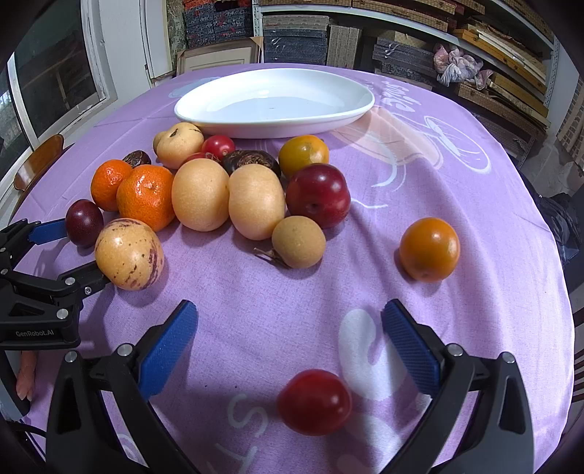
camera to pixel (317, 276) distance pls 5.0 inches
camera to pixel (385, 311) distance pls 4.1 inches
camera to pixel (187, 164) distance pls 4.9 inches
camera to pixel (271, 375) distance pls 3.7 inches
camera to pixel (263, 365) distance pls 3.8 inches
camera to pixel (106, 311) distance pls 4.2 inches
